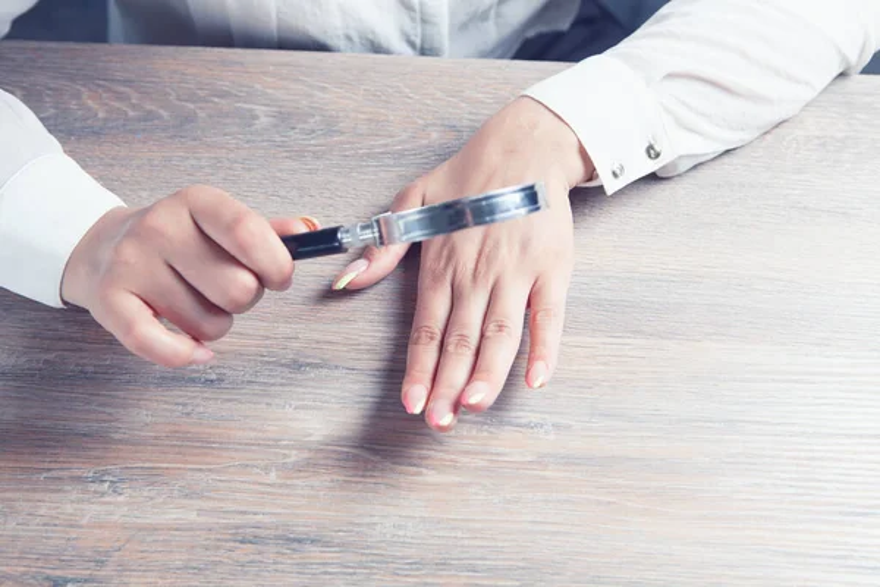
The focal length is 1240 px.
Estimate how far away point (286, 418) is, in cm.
65.9
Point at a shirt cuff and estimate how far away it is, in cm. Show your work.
Pixel: (609, 119)
Edge pixels: (566, 69), (654, 170)
Size in pixels = sqrt((654 - 566)^2 + (170 - 69)^2) = 134 px
Real size: about 8.2 cm
Depth = focal length * real size / size in pixels = 1240 * 8.2 / 134 = 75.9 cm
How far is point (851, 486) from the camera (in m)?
0.627
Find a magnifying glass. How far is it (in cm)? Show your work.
Pixel: (420, 223)
Edge pixels: (288, 250), (546, 197)
Size in pixels = sqrt((546 - 288)^2 + (250 - 197)^2) = 263 px
Real size: about 11.5 cm
Depth = focal length * real size / size in pixels = 1240 * 11.5 / 263 = 54.2 cm
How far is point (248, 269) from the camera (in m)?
0.632
